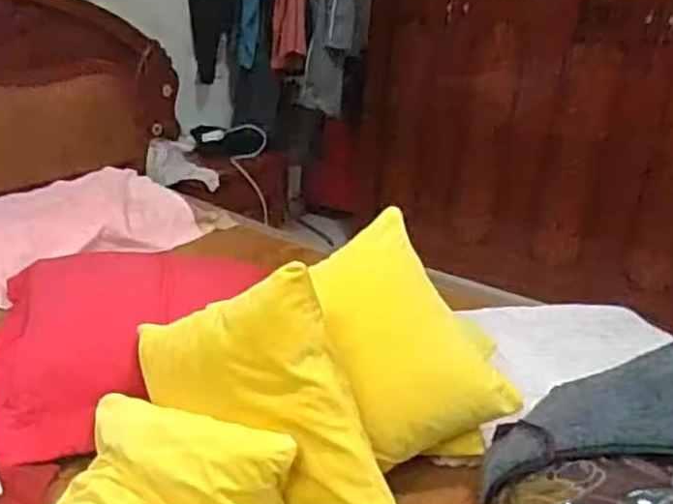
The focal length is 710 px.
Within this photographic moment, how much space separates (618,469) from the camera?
2.766 ft

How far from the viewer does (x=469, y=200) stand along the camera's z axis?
267.1 centimetres

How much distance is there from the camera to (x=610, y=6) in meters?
2.212

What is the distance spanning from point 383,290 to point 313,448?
282 mm

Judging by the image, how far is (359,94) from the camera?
9.154ft

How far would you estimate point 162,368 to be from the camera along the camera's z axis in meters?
1.006

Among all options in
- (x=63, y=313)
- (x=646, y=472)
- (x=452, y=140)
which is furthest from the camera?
(x=452, y=140)

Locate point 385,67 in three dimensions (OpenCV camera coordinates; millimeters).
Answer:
(173, -679, 2715)

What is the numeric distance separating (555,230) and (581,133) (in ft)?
1.101

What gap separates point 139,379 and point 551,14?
1834 millimetres

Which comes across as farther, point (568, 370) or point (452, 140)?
point (452, 140)

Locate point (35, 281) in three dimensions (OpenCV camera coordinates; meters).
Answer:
(-0.588, 0.056, 1.324)

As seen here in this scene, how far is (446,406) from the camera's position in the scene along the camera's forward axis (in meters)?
1.046

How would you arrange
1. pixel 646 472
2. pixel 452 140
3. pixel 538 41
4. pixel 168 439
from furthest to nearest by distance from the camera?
1. pixel 452 140
2. pixel 538 41
3. pixel 168 439
4. pixel 646 472

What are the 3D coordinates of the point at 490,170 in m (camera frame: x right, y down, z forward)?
(0.528, -0.280, 2.603)

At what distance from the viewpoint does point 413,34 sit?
2.621 meters

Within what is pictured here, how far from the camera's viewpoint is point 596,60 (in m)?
2.284

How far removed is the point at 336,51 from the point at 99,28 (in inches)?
30.21

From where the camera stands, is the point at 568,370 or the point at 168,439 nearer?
the point at 168,439

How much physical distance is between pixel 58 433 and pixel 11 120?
1.102m

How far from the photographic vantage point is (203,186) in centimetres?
223.0

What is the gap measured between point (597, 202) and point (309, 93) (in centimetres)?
100.9

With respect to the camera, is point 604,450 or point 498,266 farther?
point 498,266
